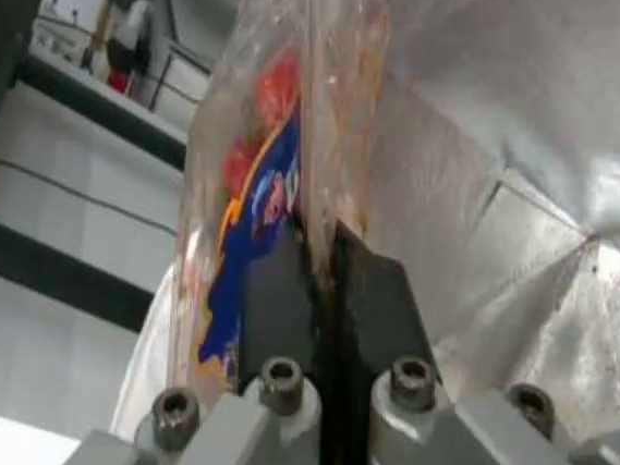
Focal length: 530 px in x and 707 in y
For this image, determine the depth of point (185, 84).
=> Maybe 1751 mm.
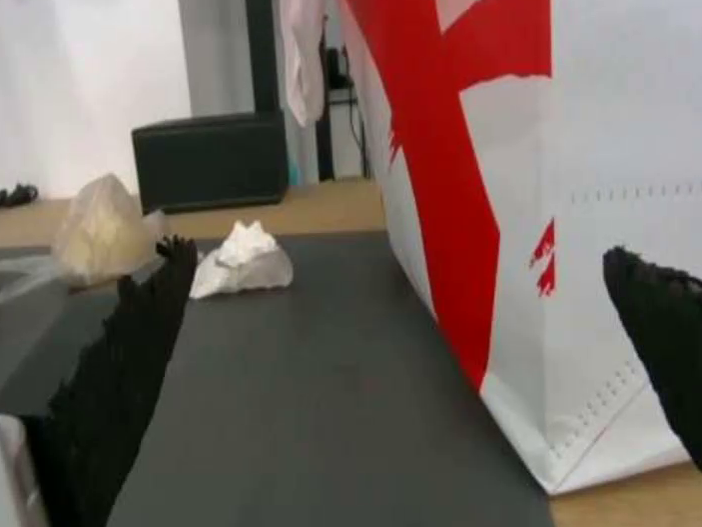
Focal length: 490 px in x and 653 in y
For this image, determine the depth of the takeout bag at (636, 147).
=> Maybe 185 mm.
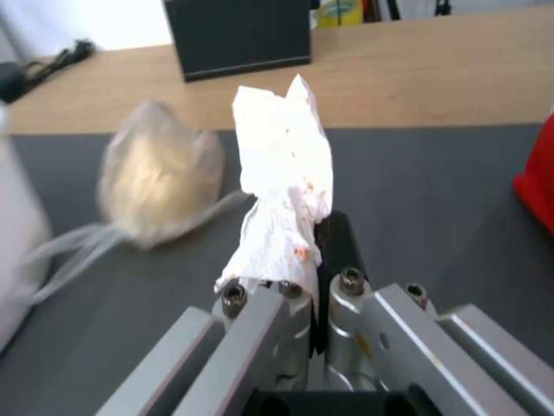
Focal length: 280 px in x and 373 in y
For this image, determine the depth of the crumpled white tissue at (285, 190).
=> Maybe 117 mm.
